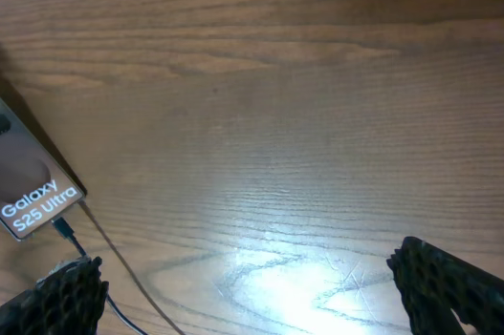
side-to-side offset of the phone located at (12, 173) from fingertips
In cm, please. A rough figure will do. 25 centimeters to the left
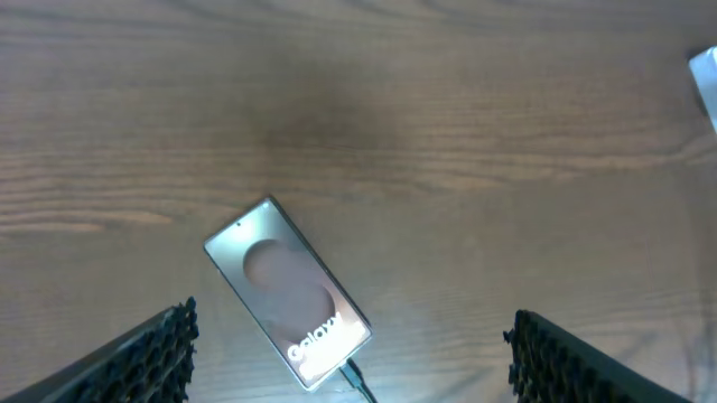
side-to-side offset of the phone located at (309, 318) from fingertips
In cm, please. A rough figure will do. 5 centimeters to the left
